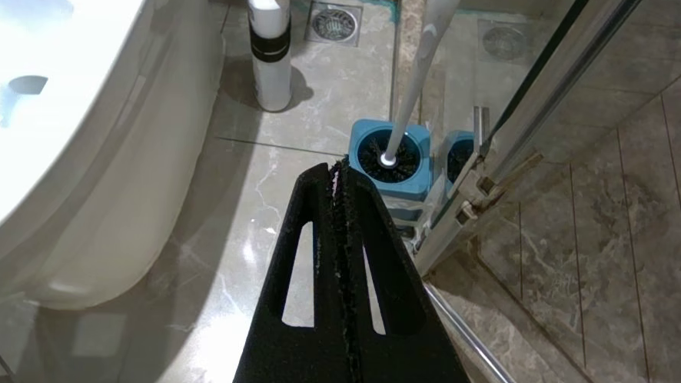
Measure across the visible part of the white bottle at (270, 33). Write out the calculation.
Real size ≈ 5.4 cm
Edges: (250, 33), (289, 33)
Size in pixels = 289 − 250 = 39 px
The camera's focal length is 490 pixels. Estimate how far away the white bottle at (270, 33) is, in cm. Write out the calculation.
Distance = focal length × real size ÷ size in pixels = 490 × 5.4 ÷ 39 = 67.8 cm
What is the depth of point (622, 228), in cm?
72.7
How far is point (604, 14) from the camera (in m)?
0.27
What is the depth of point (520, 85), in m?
0.36
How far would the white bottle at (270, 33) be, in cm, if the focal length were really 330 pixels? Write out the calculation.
Distance = focal length × real size ÷ size in pixels = 330 × 5.4 ÷ 39 = 45.7 cm
